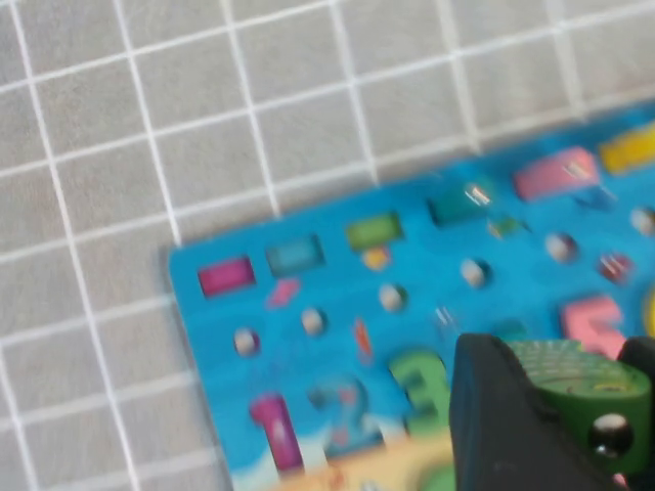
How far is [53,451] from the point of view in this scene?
0.305 m

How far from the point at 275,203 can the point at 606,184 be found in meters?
0.152

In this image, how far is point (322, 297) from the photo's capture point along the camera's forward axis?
291 millimetres

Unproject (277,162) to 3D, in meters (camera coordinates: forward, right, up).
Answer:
(0.297, -0.024, 0.043)

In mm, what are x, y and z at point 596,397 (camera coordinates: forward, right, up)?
(92, 39, -21)

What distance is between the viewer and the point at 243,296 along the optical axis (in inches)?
11.54

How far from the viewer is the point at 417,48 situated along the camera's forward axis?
294mm

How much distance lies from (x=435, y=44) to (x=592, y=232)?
11.3 cm

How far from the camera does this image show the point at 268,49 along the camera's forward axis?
298mm

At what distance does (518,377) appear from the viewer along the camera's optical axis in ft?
0.310

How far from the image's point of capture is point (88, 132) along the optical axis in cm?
30.4

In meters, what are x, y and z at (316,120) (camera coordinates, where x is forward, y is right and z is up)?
(0.296, -0.006, 0.062)

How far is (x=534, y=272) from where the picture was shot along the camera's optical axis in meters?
0.286

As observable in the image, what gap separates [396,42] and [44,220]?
0.190 meters

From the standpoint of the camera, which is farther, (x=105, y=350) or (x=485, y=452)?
(x=105, y=350)

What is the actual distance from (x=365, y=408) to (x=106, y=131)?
18.2cm

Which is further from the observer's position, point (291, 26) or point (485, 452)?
point (291, 26)

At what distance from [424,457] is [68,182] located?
21.4 cm

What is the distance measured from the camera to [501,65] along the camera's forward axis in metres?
0.294

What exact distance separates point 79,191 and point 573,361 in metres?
0.259
